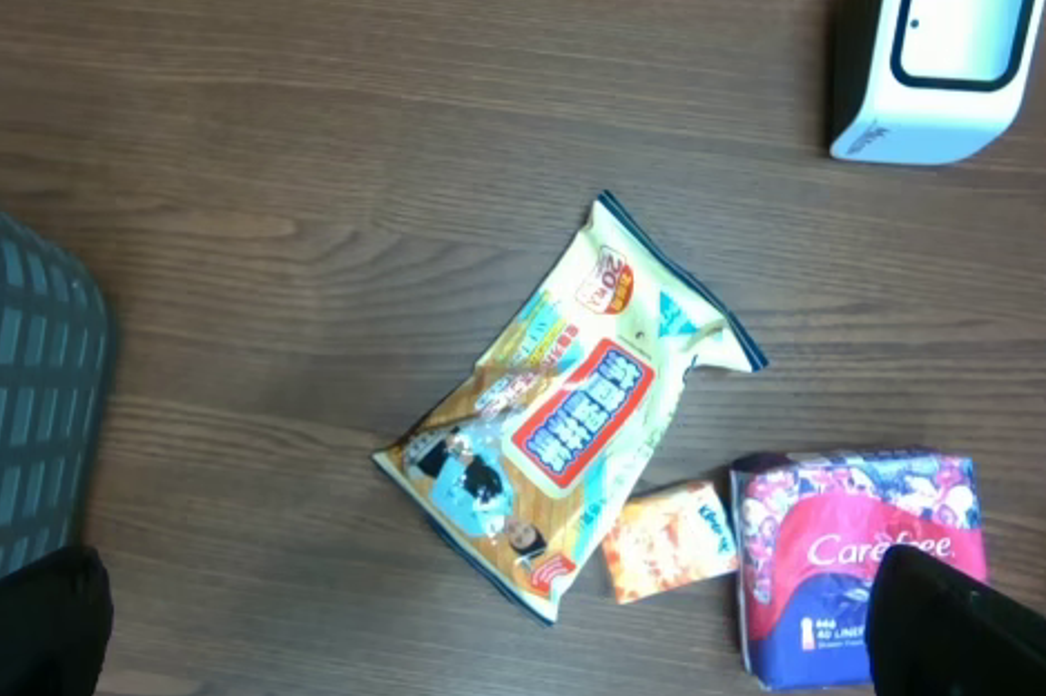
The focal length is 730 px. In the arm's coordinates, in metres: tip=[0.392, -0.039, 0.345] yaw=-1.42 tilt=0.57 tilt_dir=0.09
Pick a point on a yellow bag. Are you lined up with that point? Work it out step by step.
Yellow bag: pixel (520, 462)
Where the gripper would land: (451, 453)
Offset right in the picture ≈ 0.040 m
Offset up in the picture ≈ -0.005 m
Picture right, in the arm's axes = (cos(yaw), sin(yaw)) = (cos(-1.42), sin(-1.42)) = (0.150, -0.989)
Picture up, in the arm's axes = (-sin(yaw), cos(yaw)) = (0.989, 0.150)
Move = offset right × picture right + offset up × picture up = 0.040 × (0.150, -0.989) + (-0.005) × (0.989, 0.150) = (0.001, -0.040) m
Goal = tip + move = (0.392, -0.039) + (0.001, -0.040) = (0.393, -0.079) m
Length of the move = √(0.001² + (-0.040)²) = 0.040 m
Lined up (within 0.02 m)? 0.040 ≥ 0.02, so no
